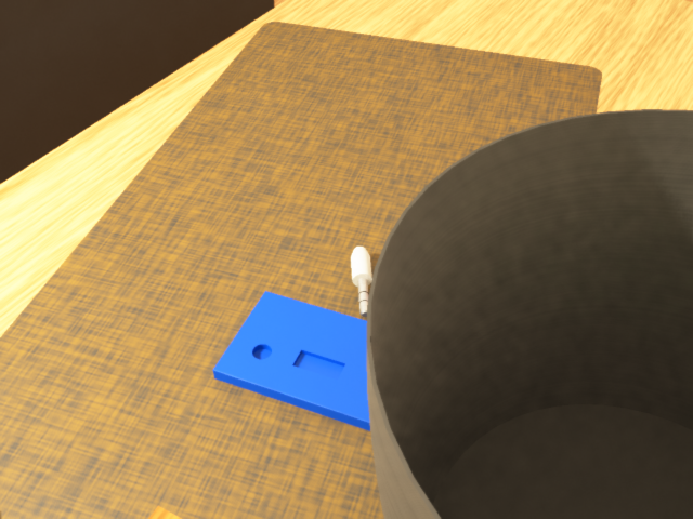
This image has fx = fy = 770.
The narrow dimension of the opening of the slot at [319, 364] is 0.5 inches.
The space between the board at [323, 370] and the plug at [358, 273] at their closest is 0.2 inches.
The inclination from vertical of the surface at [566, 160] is 1°.
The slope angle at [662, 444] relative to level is 0°.
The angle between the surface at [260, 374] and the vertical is 90°.
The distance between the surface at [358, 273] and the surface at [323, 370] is 3.0 inches.
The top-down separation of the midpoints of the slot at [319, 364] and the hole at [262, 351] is 1.4 inches.
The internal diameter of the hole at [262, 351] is 0.5 inches.
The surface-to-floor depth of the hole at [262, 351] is 0.2 inches.
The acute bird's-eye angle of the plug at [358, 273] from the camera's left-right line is 87°.
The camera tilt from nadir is 46°.
